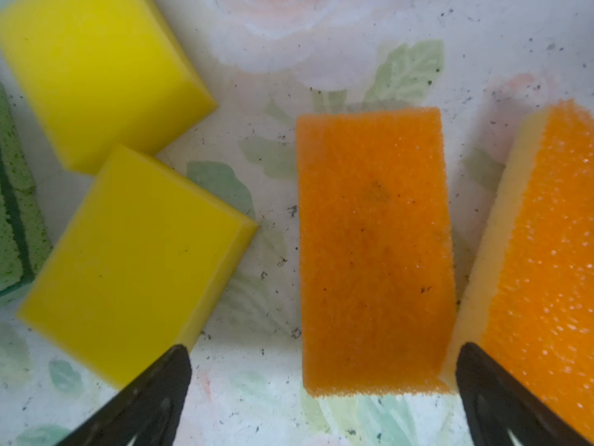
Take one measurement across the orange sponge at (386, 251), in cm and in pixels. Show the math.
Physical size ≈ 6.6 cm
Opposite edges: (300, 254), (451, 249)
Size in the image = √((451 − 300)² + (254 − 249)²) = 151 px
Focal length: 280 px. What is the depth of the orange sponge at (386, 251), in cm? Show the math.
Depth = focal length × physical size ÷ size in the image = 280 × 6.6 ÷ 151 = 12.2 cm
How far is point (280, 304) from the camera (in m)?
0.141
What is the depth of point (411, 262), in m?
0.120
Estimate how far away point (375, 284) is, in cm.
12.0
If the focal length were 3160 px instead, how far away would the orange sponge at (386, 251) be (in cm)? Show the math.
Depth = focal length × physical size ÷ size in the image = 3160 × 6.6 ÷ 151 = 138.1 cm
